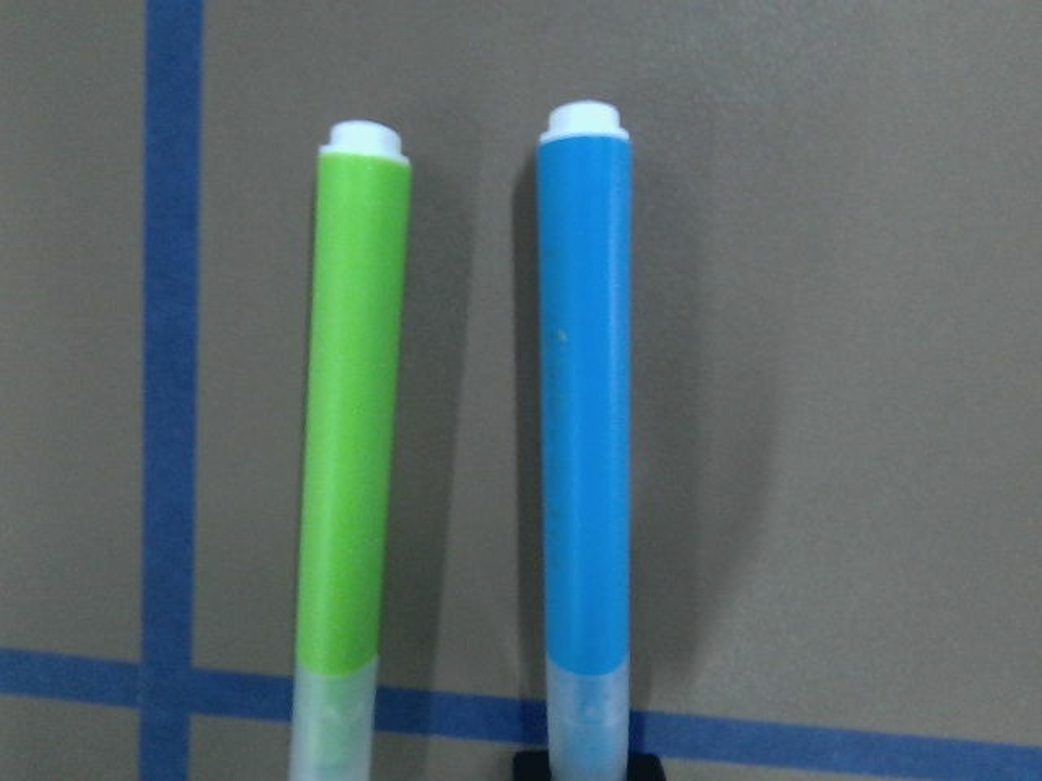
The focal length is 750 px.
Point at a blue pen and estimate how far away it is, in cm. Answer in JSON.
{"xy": [583, 147], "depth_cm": 12.2}
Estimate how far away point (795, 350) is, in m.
0.143
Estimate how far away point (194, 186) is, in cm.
13.7
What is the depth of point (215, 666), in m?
0.151
